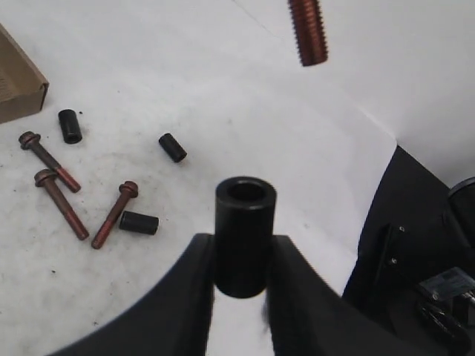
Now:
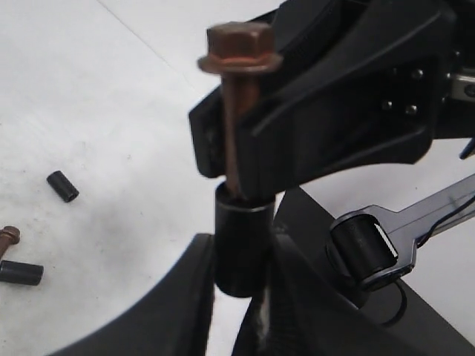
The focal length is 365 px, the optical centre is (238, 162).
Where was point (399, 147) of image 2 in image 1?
moved
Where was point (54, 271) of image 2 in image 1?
[167, 223]
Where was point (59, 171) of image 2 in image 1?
[169, 134]
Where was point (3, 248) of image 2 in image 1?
[124, 200]
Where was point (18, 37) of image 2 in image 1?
[129, 10]
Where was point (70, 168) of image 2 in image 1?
[178, 131]
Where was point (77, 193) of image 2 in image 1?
[185, 154]
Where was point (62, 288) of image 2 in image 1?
[174, 239]
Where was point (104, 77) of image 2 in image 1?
[205, 44]
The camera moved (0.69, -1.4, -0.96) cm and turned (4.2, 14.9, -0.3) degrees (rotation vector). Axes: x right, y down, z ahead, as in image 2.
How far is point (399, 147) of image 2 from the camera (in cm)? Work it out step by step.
Same point in image 1: it moved, so can't triangulate
Estimated depth ~ 11.4 cm
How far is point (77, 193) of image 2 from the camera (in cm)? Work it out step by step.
Same point in image 1: (185, 154)
Lens distortion: small
Without the rotation = (185, 154) rotated by (-4.2, -14.9, 0.3) degrees = (82, 181)
Shift in y = 181 - 193 = -12 px
Pixels from centre = 181 - 162 = 19 px
Depth = (focal length * move down - pixels from centre * move ahead) / shift = (365 * (-1.4) - 19 * (-0.96)) / (-12) = (-511 - (-18.24)) / (-12) = -492.76 / (-12) = 41.1 cm
